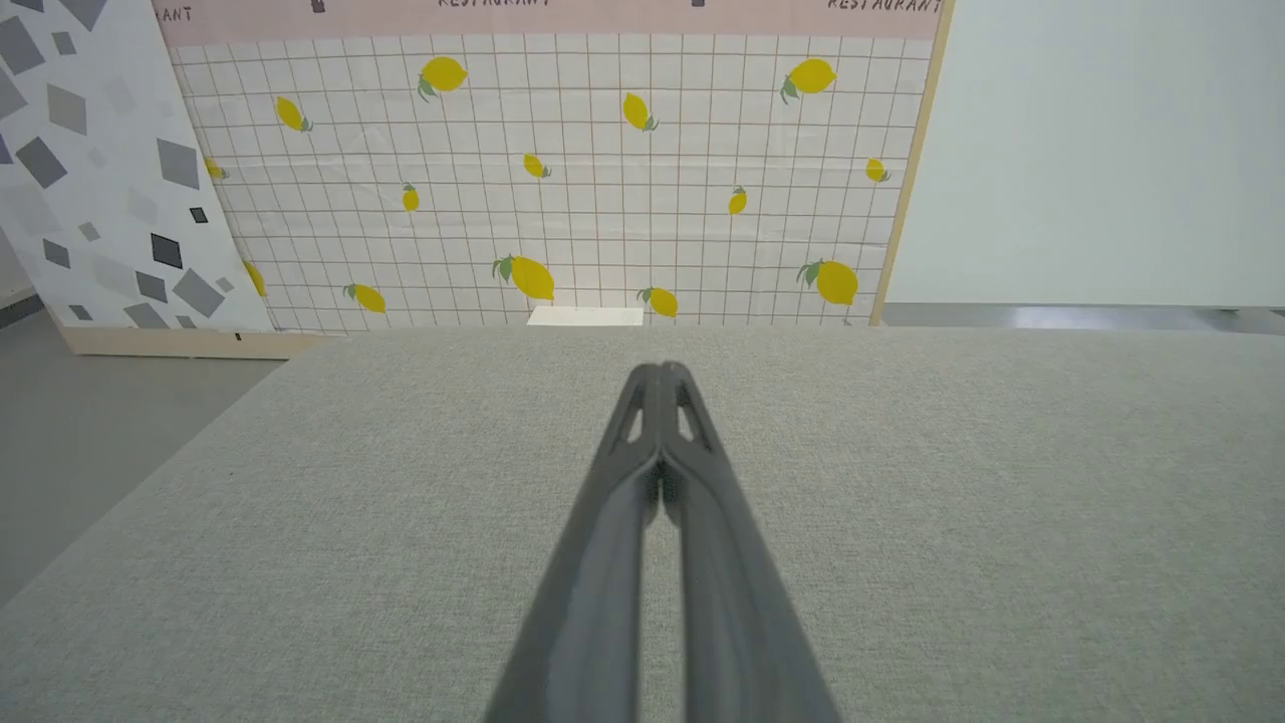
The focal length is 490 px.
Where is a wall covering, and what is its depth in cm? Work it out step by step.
Position in the image: (488, 157)
Edges: (209, 166), (905, 166)
Size in the image = 905 − 209 = 696 px
Real size ≈ 125.9 cm
Depth = focal length × real size ÷ size in the image = 490 × 125.9 ÷ 696 = 88.6 cm
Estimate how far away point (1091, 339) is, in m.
0.43
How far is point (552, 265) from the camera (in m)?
0.95
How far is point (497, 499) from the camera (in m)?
0.27
